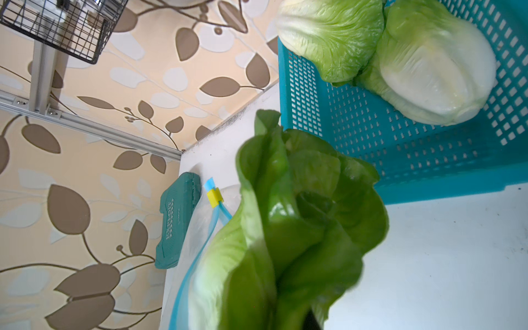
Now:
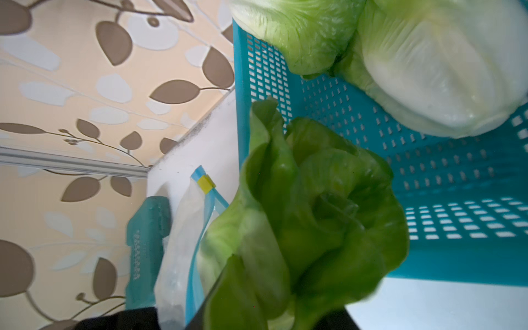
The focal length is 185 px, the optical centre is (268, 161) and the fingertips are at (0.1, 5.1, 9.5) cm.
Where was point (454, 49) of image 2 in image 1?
[442, 63]
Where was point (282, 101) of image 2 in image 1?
[312, 103]
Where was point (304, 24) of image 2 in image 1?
[336, 46]
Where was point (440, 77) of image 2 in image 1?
[433, 82]
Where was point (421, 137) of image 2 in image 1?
[423, 130]
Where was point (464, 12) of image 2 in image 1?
[449, 41]
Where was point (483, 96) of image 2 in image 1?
[460, 93]
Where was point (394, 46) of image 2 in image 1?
[402, 62]
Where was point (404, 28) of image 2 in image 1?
[409, 50]
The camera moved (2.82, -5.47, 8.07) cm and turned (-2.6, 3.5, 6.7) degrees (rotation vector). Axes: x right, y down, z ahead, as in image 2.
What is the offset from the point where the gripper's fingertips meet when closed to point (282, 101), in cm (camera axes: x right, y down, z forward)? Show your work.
Match in image 1: (312, 103)
Lens distortion: small, but non-square pixels can throw off triangulation
Estimated depth ≈ 30.2 cm
Right of the camera ≈ 2.2 cm
Down from the camera ≈ -9.2 cm
Offset = (right, down, depth) − fingertips = (2.2, -9.2, 30.2) − (0.1, 5.1, 9.5) = (2.1, -14.3, 20.7) cm
Between the fingers? no
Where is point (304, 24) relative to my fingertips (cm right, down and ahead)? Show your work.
Match in image 1: (336, 46)
Lens distortion: small
With the camera's turn undone = (336, 46) rotated by (2.6, -3.5, -6.7) degrees = (311, 30)
Disparity in x = 311 − 304 = 7 px, too small to triangulate
Estimated depth ≈ 19.8 cm
Right of the camera ≈ 3.8 cm
Down from the camera ≈ -13.7 cm
Offset = (right, down, depth) − fingertips = (3.8, -13.7, 19.8) − (0.1, 5.1, 9.5) = (3.7, -18.8, 10.3) cm
Between the fingers? no
